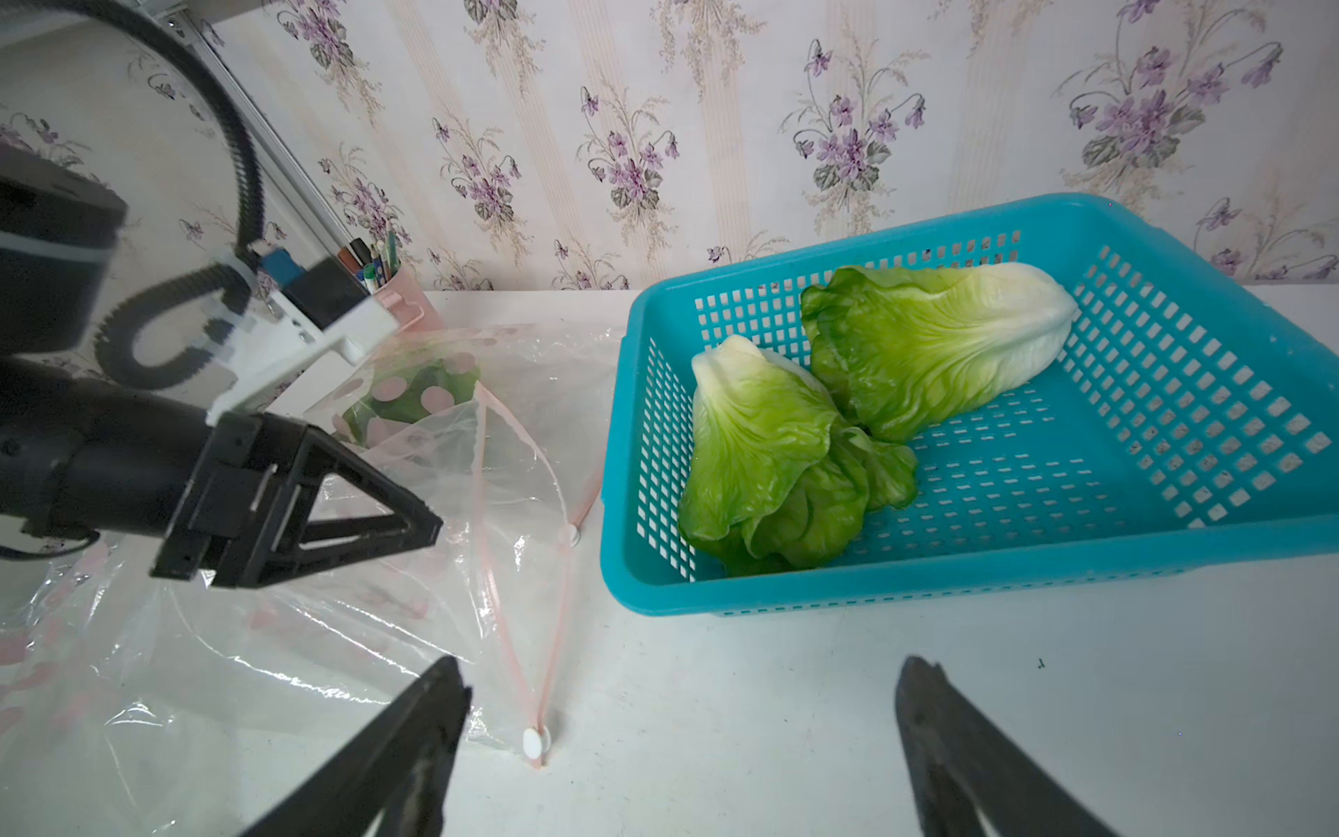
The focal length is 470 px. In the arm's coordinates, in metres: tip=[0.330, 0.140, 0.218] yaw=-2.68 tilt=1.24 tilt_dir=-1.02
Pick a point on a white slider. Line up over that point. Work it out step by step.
White slider: at (536, 740)
Going straight down, the gripper lands at: (776, 818)
Gap right in the picture ≈ -0.142 m
Gap up in the picture ≈ 0.037 m
Picture right, in the arm's axes = (cos(yaw), sin(yaw)) = (cos(-2.68), sin(-2.68)) = (-0.895, -0.445)
Picture up, in the arm's axes = (-sin(yaw), cos(yaw)) = (0.445, -0.895)
Move = gap right * picture right + gap up * picture up = -0.142 * (-0.895, -0.445) + 0.037 * (0.445, -0.895) = (0.144, 0.030) m
Target = tip + move = (0.330, 0.140) + (0.144, 0.030) = (0.474, 0.170) m
Distance to move = sqrt(0.144^2 + 0.030^2) = 0.147 m
Lined up before moving (within 0.02 m)? 0.147 >= 0.02, so no
